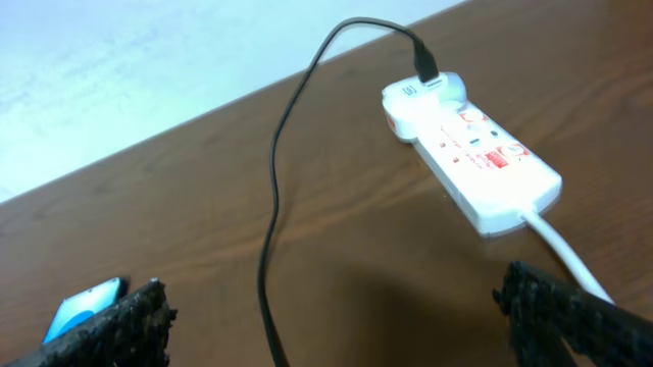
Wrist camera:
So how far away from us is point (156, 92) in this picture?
Depth: 542 millimeters.
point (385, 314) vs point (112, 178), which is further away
Point (112, 178) is deeper.
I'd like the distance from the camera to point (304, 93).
499 millimeters from the camera.
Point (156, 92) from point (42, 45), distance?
They're about 157 millimeters apart.
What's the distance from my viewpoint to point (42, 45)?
Roughly 474 millimeters.
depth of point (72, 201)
Depth: 513 millimeters.
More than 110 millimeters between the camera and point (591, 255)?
Yep.
